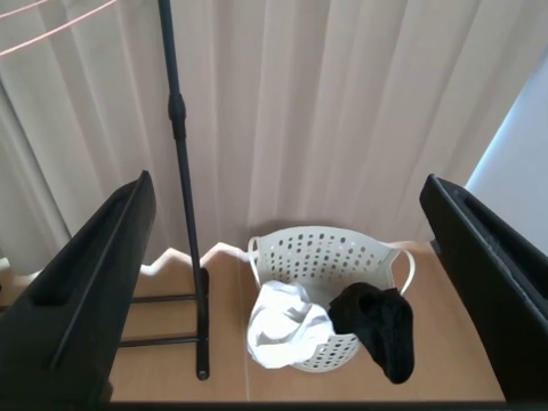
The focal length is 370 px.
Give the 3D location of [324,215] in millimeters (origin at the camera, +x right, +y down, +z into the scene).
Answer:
(195, 37, 1444)

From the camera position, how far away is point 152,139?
1126 mm

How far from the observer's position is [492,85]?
3.652ft

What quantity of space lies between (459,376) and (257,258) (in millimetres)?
788

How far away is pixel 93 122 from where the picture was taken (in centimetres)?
101.4

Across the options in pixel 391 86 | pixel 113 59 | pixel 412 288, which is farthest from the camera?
pixel 412 288

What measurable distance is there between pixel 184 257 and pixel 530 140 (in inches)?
49.04

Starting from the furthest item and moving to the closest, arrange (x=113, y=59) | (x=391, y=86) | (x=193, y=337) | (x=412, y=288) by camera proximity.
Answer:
1. (x=412, y=288)
2. (x=193, y=337)
3. (x=391, y=86)
4. (x=113, y=59)

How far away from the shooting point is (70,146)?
1059 millimetres

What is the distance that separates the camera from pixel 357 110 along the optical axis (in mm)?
1116

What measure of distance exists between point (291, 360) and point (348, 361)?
0.41m

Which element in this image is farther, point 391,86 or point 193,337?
point 193,337

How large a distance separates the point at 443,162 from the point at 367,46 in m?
0.56

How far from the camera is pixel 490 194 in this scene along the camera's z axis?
50.87 inches

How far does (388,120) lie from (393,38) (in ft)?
0.85

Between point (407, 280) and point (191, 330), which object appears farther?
point (191, 330)

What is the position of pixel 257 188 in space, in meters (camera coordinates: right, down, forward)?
(-0.057, -0.057, 1.288)

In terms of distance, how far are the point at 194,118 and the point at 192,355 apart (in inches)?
30.03

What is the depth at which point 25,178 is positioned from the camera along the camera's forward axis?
1096 millimetres

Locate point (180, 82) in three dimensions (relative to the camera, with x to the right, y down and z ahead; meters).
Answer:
(-0.245, -0.323, 0.975)

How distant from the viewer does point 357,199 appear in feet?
4.61

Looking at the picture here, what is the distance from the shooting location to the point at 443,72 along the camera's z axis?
1060mm
